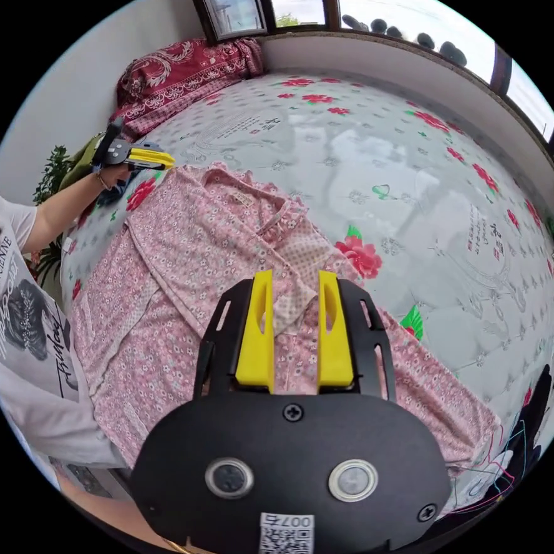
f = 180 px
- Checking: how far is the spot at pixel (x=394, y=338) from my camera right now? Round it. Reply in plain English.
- The camera is 0.19 m from the spot at pixel (x=394, y=338).
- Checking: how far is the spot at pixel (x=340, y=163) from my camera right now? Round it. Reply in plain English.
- The camera is 0.31 m from the spot at pixel (x=340, y=163).
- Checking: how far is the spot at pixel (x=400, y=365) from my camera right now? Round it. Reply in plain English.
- The camera is 0.17 m from the spot at pixel (x=400, y=365).
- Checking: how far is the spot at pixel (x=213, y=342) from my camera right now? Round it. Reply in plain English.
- The camera is 0.07 m from the spot at pixel (x=213, y=342).
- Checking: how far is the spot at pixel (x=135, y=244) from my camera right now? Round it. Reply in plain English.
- The camera is 0.30 m from the spot at pixel (x=135, y=244).
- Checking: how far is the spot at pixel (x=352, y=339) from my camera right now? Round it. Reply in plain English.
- The camera is 0.07 m from the spot at pixel (x=352, y=339).
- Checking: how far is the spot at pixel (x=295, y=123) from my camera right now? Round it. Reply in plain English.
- 0.39 m, roughly.
